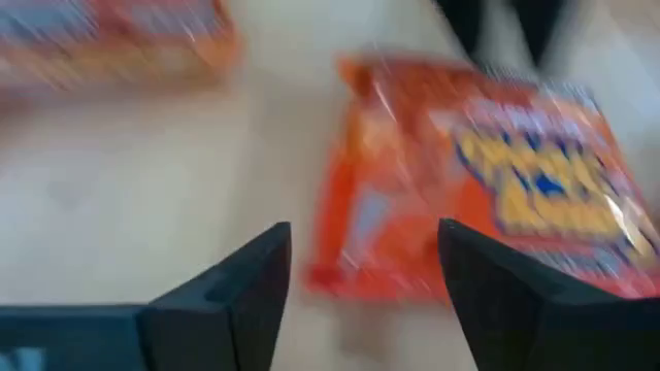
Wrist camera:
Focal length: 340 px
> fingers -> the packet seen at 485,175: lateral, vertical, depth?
Right 4.9 cm / up 1.5 cm / forward 2.4 cm.
